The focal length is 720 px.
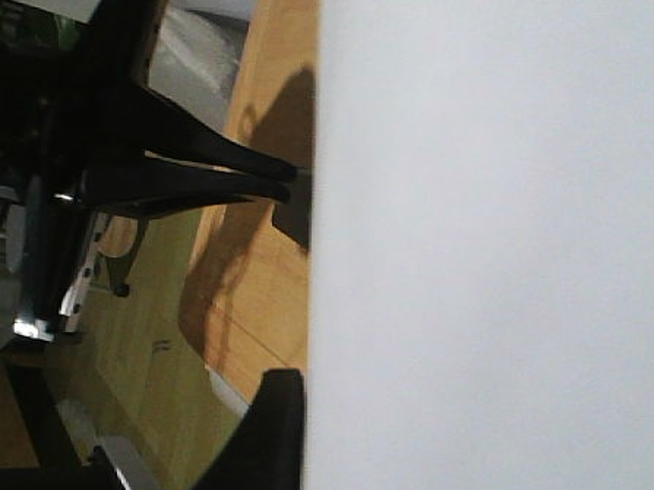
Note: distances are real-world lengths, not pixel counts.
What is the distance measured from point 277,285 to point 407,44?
0.384 m

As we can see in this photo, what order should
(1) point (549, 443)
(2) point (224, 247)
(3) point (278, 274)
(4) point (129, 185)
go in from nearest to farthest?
(1) point (549, 443) → (4) point (129, 185) → (3) point (278, 274) → (2) point (224, 247)

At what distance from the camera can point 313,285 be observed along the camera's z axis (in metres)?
0.091

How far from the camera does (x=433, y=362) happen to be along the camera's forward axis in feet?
0.197

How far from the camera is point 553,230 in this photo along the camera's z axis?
0.048 meters

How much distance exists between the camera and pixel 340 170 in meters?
0.081

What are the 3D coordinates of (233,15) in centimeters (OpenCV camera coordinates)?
(-9.8, -24.1, 75.4)

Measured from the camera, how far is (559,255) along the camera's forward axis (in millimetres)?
48

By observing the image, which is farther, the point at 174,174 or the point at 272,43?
the point at 272,43

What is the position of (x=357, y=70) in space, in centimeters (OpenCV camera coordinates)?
(0.3, -1.8, 7.5)

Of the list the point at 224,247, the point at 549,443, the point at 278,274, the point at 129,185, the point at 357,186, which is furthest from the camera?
the point at 224,247

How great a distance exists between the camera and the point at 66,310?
0.936 ft

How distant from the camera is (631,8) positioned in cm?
4.5

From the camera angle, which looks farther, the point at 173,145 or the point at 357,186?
the point at 173,145

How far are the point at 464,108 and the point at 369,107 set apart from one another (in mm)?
17

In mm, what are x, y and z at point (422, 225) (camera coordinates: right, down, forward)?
(8, -2, 63)

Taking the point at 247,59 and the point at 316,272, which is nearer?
the point at 316,272

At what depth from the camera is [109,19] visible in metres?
0.283

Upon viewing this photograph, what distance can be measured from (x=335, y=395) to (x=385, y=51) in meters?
0.036

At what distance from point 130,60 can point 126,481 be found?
0.357 m

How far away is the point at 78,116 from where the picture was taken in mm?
274

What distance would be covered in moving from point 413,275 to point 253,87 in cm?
48.4
